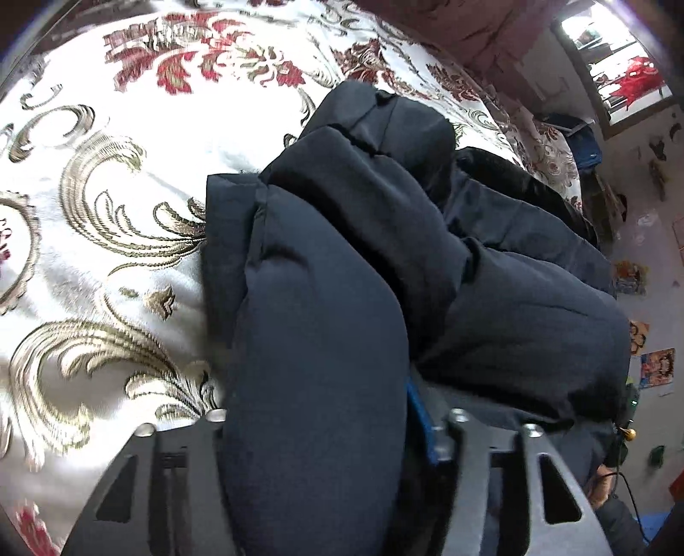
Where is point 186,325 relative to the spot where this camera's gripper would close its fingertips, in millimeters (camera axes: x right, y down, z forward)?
(-61, -23, -38)

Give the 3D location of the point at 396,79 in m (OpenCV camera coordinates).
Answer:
(0.086, -0.322, 0.285)

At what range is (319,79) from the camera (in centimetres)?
18.2

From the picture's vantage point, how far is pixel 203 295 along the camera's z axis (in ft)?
0.323

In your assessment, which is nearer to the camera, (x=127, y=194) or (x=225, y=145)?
(x=127, y=194)

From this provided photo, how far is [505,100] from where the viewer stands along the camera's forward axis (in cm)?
61.3

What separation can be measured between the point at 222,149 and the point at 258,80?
0.077 metres

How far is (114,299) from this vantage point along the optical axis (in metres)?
0.072

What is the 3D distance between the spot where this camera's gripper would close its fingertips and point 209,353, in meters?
0.064

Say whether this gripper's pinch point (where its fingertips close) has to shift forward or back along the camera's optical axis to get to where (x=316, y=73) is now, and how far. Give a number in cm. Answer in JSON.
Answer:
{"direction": "forward", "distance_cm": 5.2}

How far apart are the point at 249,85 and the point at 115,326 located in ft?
0.536

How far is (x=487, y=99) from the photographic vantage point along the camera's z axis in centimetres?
47.4

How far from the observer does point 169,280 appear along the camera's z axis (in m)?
0.089

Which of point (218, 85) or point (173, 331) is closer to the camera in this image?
point (173, 331)

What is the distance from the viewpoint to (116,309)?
0.072m

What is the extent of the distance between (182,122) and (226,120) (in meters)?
0.026

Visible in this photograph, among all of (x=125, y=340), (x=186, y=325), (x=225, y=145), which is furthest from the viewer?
(x=225, y=145)

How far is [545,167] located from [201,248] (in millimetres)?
1060

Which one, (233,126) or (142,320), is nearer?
(142,320)

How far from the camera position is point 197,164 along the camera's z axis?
0.103m

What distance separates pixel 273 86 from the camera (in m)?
0.139

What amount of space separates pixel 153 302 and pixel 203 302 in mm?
22

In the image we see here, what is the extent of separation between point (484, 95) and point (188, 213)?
2.570 ft

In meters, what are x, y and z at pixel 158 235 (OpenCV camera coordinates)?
(-0.075, -0.025, 0.088)

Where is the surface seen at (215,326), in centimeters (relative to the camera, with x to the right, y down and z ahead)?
(-5.1, 1.3, 10.0)

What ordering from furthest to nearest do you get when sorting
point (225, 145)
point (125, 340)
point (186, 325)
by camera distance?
1. point (225, 145)
2. point (186, 325)
3. point (125, 340)
